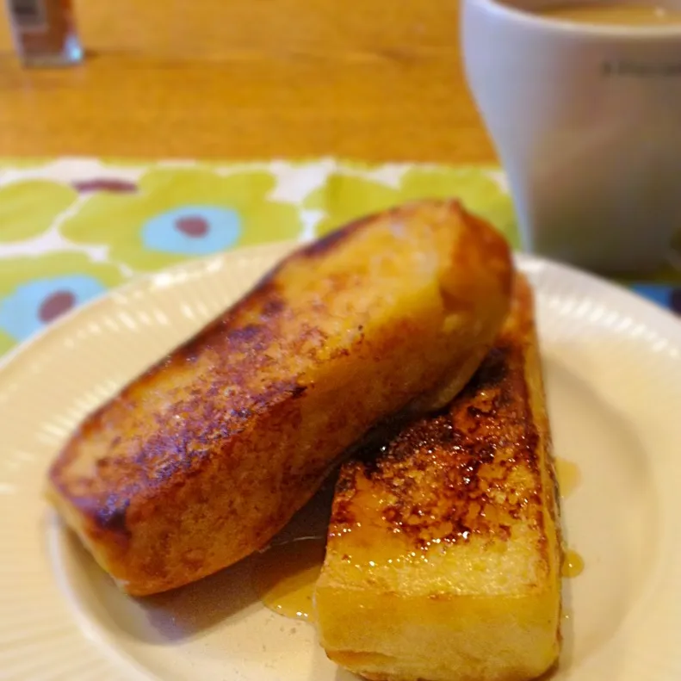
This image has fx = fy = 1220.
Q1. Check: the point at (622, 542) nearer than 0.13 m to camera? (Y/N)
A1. N.

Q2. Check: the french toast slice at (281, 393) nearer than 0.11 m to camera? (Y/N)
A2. N.

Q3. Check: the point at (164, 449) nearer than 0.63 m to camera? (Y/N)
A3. Y.

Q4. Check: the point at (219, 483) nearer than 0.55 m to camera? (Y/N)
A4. Y.

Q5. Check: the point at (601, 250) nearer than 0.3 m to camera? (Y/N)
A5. N.

